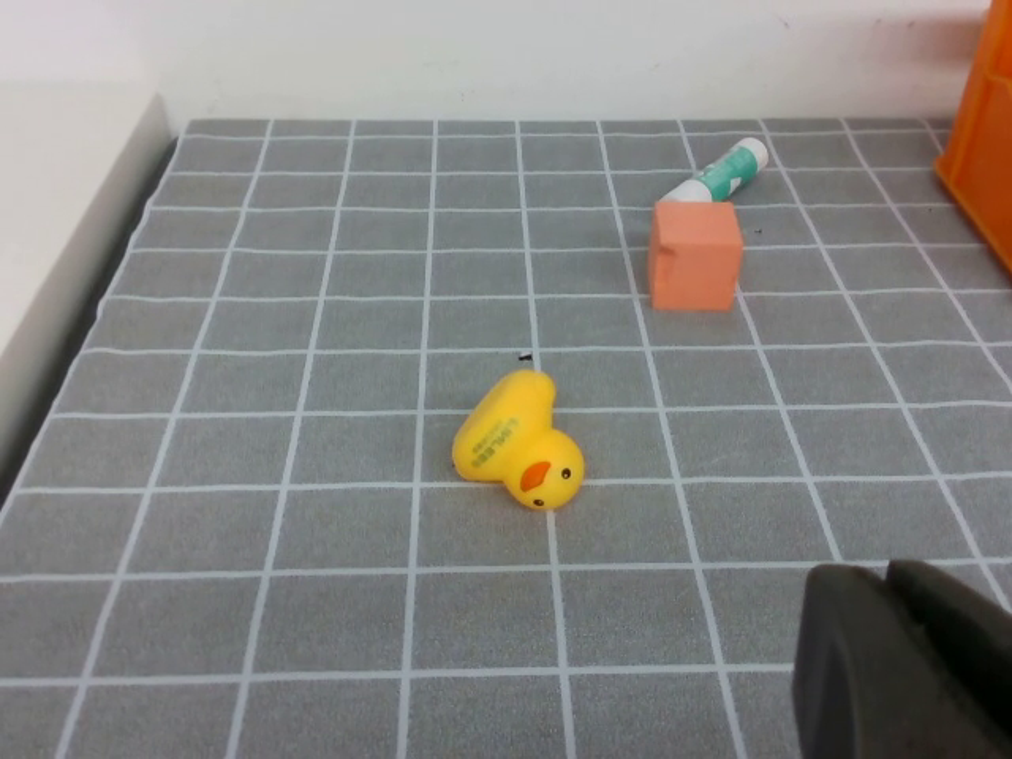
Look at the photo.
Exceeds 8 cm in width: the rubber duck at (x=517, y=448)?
No.
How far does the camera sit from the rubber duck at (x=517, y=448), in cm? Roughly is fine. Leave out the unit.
33
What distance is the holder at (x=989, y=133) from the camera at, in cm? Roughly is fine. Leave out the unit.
48
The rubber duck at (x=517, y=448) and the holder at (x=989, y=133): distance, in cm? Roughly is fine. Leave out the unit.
32
